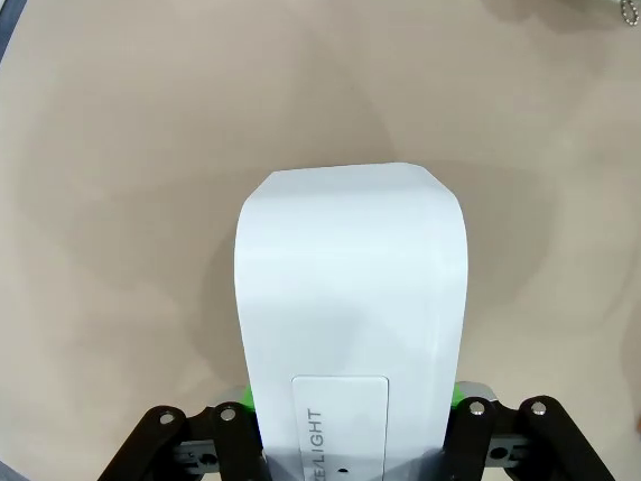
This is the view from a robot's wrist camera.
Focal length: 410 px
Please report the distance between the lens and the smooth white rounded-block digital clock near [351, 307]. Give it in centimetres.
The smooth white rounded-block digital clock near [351, 307] sits about 8.4 cm away.
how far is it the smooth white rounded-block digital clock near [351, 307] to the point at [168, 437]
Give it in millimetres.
Around 61 mm.
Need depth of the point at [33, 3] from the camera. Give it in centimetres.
11.1 cm or so.
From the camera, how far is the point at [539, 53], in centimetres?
The point at [539, 53] sits about 12.8 cm away.
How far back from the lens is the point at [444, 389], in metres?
0.090 m from the camera.
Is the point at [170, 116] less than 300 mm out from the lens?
yes
